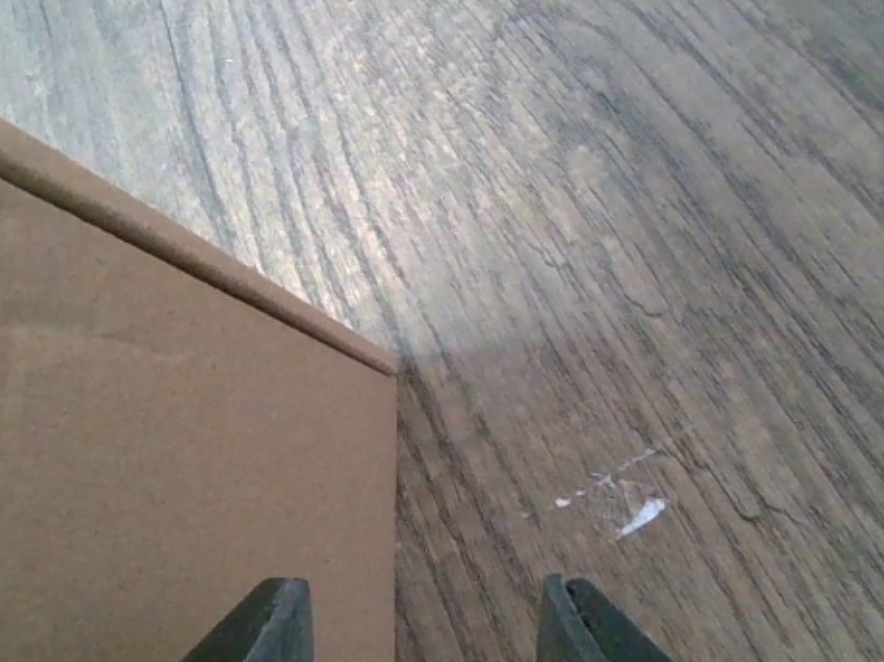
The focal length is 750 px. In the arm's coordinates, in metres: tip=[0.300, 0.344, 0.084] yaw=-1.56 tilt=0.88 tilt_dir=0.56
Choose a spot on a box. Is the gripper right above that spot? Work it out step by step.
Box: pixel (79, 428)
Spot straight below the gripper: (608, 600)
Error right in the picture: about -0.028 m
Error up in the picture: about 0.021 m
Picture right, in the arm's axes = (cos(yaw), sin(yaw)) = (cos(-1.56), sin(-1.56)) = (0.011, -1.000)
Picture up, in the arm's axes = (-sin(yaw), cos(yaw)) = (1.000, 0.011)
Move = error right * picture right + error up * picture up = -0.028 * (0.011, -1.000) + 0.021 * (1.000, 0.011) = (0.021, 0.028) m
Goal = tip + move = (0.300, 0.344) + (0.021, 0.028) = (0.321, 0.372) m
Distance to move = sqrt(0.021^2 + 0.028^2) = 0.035 m
Lined up (within 0.02 m)? 0.035 >= 0.02, so no
